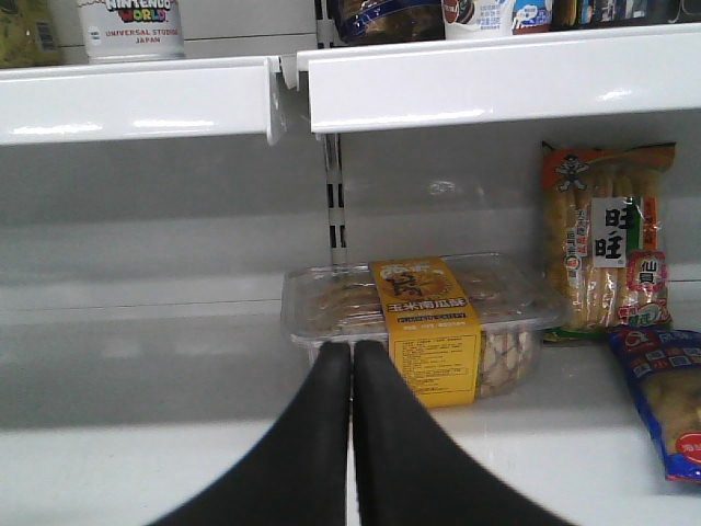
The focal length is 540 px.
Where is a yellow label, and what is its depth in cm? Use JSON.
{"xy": [434, 329], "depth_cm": 42.5}
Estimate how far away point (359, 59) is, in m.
0.21
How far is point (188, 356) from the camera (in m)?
0.59
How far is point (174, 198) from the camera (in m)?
0.62
